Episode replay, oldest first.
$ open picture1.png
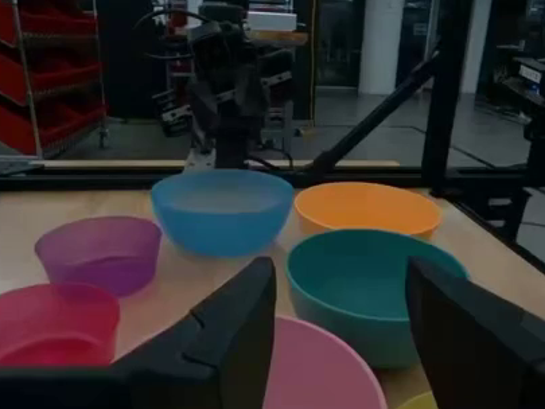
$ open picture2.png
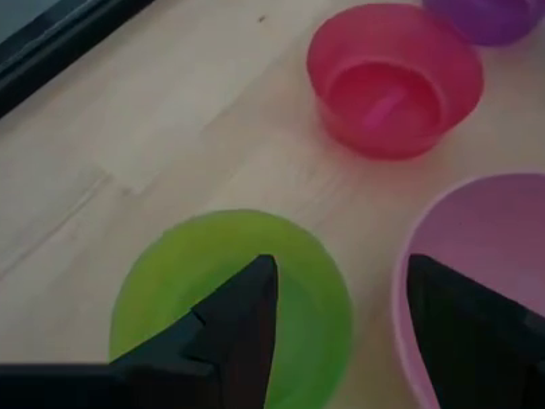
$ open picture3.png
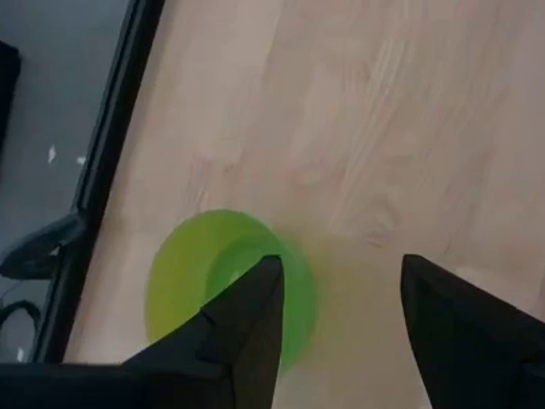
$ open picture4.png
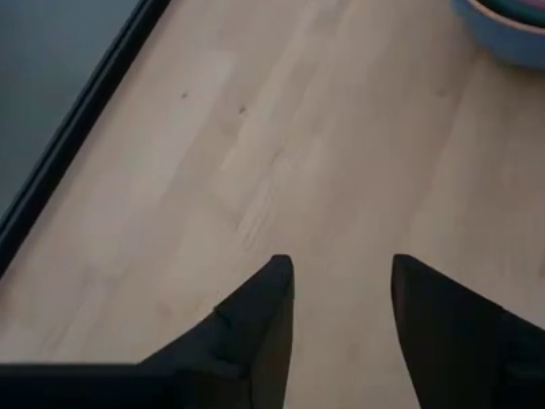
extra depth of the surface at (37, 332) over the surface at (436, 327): 0.33 metres
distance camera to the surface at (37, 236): 0.45 metres
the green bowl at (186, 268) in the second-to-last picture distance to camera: 0.32 metres
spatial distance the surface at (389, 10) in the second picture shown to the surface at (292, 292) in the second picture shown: 0.22 metres
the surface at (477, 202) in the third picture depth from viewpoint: 0.25 metres
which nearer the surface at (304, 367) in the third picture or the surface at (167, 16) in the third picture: the surface at (304, 367) in the third picture
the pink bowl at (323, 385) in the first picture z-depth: 0.27 metres
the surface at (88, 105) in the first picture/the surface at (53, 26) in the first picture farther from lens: the surface at (88, 105) in the first picture
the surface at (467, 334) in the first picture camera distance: 0.07 metres
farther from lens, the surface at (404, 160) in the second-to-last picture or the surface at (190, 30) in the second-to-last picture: the surface at (190, 30) in the second-to-last picture
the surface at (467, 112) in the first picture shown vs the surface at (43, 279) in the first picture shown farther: the surface at (467, 112) in the first picture shown
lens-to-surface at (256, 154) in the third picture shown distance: 0.33 metres
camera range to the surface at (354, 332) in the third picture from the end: 0.26 metres
